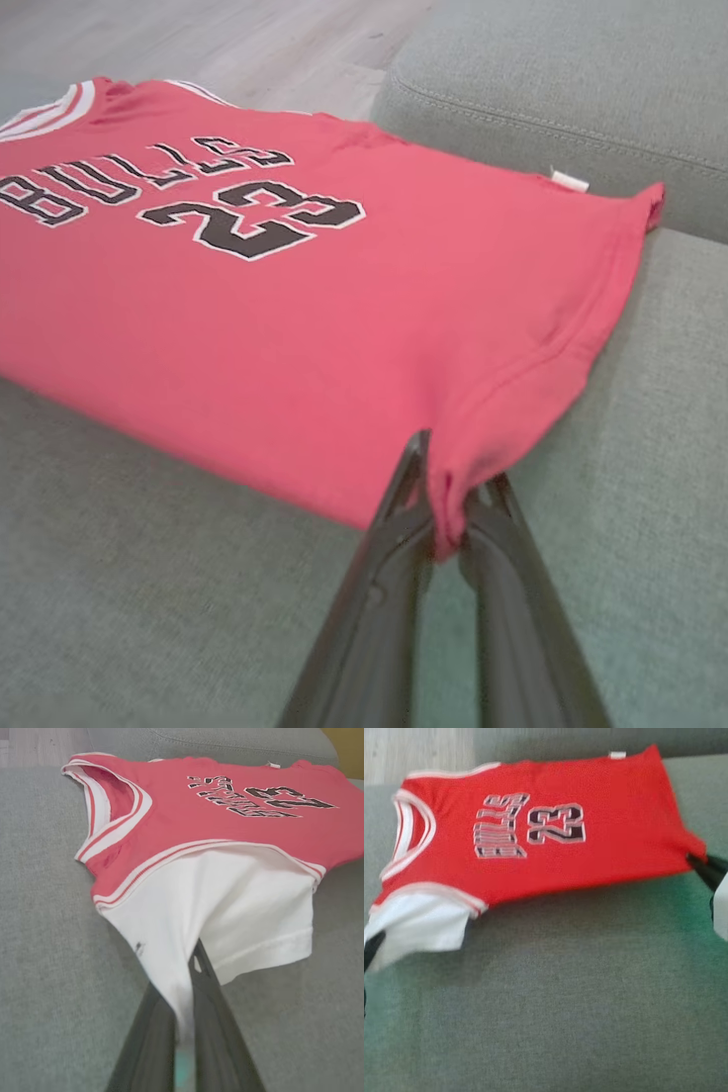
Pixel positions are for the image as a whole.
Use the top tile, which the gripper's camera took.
Q: What is the depth value of the back cushion at (706, 132)? I need it in centimetres.
A: 35.8 cm
Q: the surface at (705, 409) or the surface at (118, 49) nearer to camera
A: the surface at (705, 409)
Q: What is the depth value of the surface at (126, 675)? I need it in centimetres.
A: 16.0 cm
Q: How far is the surface at (21, 160) from me, looking through this camera? I need it in centimetres.
A: 30.6 cm
Q: the surface at (140, 219) or the surface at (253, 288) nearer to camera
A: the surface at (253, 288)
Q: How much distance separates the camera from the surface at (219, 497)? I need it in centimetres.
A: 18.9 cm
Q: How far are the surface at (126, 675) and the back cushion at (706, 132) from each other? I need it in centimetres.
A: 47.9 cm
